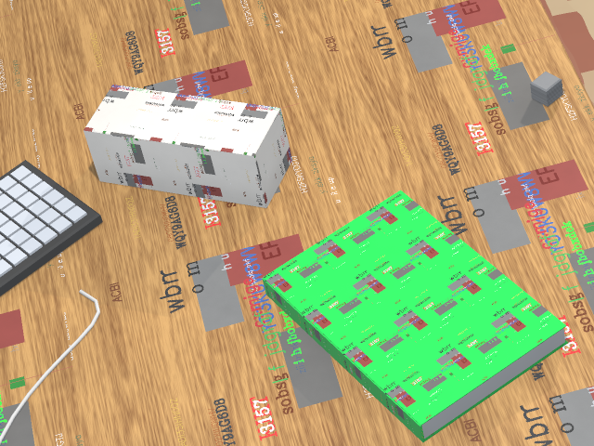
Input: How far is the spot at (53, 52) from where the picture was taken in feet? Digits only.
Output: 7
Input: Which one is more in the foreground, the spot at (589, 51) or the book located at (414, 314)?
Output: book located at (414, 314)
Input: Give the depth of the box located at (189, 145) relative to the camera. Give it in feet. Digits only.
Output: 6
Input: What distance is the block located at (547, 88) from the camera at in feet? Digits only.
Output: 6
